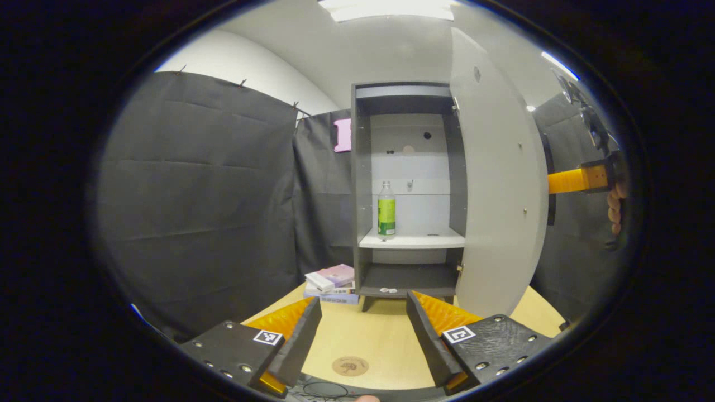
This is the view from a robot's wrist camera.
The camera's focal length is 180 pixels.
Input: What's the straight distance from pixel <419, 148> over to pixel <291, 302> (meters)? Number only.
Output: 1.05
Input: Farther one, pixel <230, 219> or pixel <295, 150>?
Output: pixel <295, 150>
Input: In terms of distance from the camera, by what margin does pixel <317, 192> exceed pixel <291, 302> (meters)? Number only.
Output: 0.61
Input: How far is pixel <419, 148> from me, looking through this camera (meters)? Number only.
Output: 0.80
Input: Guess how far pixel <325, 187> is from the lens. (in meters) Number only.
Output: 1.28
